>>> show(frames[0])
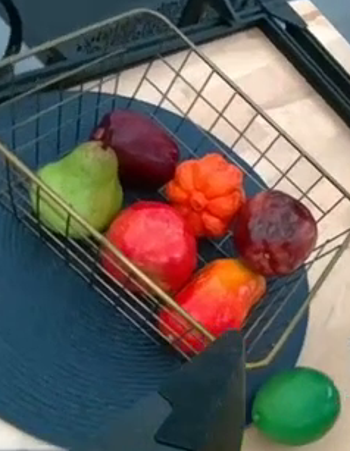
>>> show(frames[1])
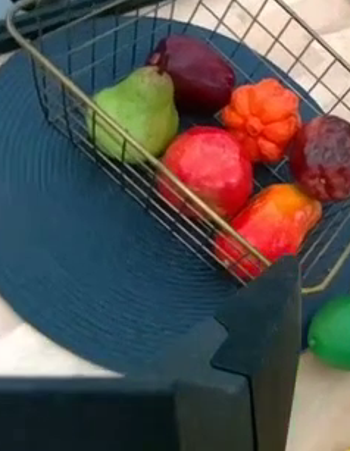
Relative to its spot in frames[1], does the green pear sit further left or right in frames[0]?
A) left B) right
A) left
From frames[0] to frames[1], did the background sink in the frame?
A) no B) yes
A) no
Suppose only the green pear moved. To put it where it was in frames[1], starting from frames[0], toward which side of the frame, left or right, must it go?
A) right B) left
A) right
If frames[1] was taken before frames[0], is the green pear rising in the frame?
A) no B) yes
A) no
